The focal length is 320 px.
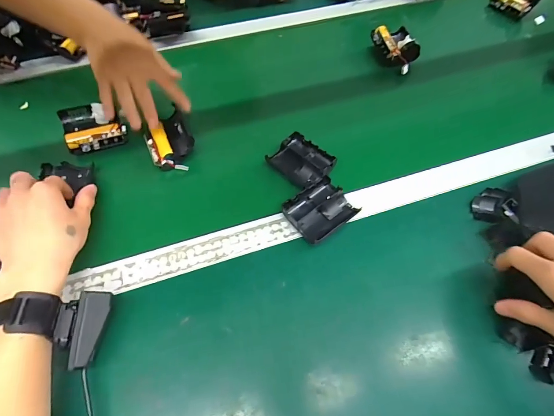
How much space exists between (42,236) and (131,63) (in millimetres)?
273

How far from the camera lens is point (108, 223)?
45.9 centimetres

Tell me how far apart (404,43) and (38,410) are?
0.69m

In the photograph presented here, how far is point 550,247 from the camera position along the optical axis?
309mm

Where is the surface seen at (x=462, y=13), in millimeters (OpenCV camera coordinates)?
(428, -448, 748)

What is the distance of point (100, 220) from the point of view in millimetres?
455

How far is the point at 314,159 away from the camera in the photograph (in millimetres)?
467

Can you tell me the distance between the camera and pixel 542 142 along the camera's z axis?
492 mm

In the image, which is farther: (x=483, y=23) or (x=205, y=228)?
(x=483, y=23)

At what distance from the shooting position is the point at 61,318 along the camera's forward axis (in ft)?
0.98

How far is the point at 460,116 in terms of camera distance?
26.81 inches

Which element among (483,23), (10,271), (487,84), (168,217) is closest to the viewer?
(10,271)

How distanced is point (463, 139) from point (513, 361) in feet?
1.60

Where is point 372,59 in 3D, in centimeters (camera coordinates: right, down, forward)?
(17.6, -27.3, 59.2)

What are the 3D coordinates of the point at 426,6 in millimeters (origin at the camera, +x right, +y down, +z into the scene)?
(362, -487, 782)

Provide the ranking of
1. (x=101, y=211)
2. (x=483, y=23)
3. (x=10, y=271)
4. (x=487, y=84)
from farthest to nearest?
(x=483, y=23) > (x=487, y=84) > (x=101, y=211) > (x=10, y=271)

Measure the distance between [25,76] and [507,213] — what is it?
0.78m

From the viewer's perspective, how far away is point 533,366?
336mm

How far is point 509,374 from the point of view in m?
0.34

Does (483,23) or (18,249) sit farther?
(483,23)

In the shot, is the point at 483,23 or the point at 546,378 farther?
the point at 483,23

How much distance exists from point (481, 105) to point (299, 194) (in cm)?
48.0

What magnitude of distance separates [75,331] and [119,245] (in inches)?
7.04
